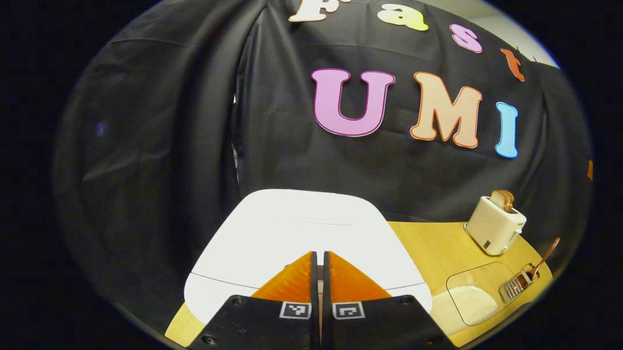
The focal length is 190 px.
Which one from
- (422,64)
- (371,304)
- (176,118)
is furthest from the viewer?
(422,64)

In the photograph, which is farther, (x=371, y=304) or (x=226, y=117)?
(x=226, y=117)

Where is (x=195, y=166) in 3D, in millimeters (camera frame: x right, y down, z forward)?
(-386, -33, 518)

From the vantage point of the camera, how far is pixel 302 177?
69.1 cm

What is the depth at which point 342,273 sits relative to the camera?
0.357 ft

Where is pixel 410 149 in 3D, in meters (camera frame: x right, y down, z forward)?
(0.355, -0.104, 0.579)

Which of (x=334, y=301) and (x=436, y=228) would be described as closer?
(x=334, y=301)

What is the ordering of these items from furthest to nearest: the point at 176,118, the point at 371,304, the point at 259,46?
the point at 259,46 → the point at 176,118 → the point at 371,304

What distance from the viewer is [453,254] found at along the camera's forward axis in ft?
1.186

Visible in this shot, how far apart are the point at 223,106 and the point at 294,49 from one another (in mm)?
386

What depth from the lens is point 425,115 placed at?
519 mm

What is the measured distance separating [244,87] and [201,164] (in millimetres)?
364

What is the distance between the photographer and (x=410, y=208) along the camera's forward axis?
25.42 inches

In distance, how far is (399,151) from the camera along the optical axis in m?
0.591

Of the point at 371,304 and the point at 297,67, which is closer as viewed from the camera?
the point at 371,304

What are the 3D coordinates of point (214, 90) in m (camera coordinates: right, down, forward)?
(-0.336, -0.329, 0.502)

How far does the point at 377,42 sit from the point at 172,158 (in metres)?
0.845

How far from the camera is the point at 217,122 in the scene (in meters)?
0.551

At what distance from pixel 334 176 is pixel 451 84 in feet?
2.093

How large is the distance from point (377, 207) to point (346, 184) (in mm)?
169

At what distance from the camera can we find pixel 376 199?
0.664 metres

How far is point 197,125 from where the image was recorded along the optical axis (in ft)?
1.603

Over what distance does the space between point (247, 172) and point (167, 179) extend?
0.345 meters
